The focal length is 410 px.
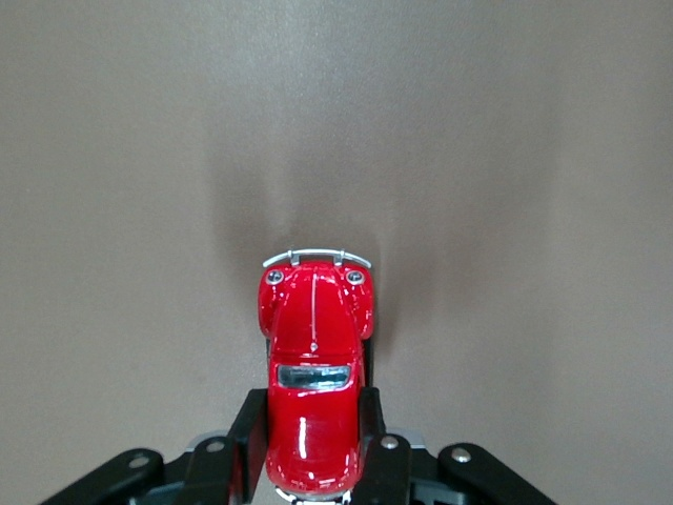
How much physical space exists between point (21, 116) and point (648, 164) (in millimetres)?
249

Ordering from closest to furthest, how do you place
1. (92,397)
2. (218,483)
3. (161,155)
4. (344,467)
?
(218,483) → (344,467) → (161,155) → (92,397)

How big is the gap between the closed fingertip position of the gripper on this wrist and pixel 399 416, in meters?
0.042

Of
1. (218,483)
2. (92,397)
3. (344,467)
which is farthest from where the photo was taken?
(92,397)

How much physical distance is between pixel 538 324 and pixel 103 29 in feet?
0.690

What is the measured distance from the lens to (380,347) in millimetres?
176

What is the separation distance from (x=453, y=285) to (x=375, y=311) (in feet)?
0.112

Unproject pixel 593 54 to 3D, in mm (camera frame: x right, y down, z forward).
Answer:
(95, -76, 151)

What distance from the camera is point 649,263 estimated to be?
165 millimetres

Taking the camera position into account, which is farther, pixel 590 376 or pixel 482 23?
pixel 590 376

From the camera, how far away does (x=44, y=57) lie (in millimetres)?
158

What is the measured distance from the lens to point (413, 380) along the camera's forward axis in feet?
0.585

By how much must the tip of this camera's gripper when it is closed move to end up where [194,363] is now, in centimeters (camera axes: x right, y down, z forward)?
(-5.4, -1.5, 1.6)

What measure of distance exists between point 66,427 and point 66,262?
8.0cm

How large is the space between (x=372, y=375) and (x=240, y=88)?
0.427 ft

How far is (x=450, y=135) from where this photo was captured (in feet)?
0.519

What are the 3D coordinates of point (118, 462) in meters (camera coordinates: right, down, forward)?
(-0.060, 0.055, 0.109)

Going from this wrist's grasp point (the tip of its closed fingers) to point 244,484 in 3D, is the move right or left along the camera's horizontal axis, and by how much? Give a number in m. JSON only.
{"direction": "left", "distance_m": 0.019}

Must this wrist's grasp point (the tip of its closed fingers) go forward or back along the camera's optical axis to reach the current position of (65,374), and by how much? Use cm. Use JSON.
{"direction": "forward", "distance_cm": 1.9}

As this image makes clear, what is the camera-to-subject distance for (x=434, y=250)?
0.167 m

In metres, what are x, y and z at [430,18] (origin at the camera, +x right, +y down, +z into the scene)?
(0.034, -0.089, 0.151)

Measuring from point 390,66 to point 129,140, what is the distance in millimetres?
107

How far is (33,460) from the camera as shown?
0.632 ft

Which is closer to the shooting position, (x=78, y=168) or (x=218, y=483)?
(x=218, y=483)

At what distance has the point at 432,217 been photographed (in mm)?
165

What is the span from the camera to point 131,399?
185 millimetres

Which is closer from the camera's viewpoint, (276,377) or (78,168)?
(276,377)
